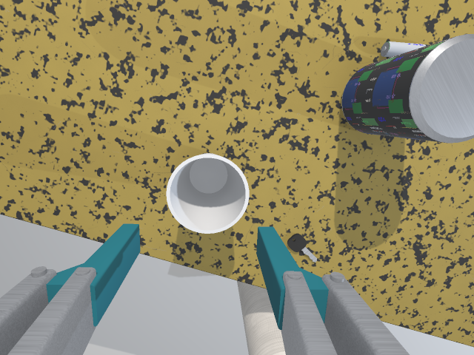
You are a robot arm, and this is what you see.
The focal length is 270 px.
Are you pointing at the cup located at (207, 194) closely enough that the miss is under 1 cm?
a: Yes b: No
b
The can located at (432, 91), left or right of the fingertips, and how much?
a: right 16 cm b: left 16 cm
a
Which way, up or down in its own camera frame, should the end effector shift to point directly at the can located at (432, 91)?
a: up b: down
a
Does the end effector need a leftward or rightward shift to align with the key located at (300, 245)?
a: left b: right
b
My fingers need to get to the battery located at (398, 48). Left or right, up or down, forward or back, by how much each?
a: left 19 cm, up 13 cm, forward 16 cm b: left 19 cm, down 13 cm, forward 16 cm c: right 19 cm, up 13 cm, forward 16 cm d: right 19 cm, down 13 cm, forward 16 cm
c
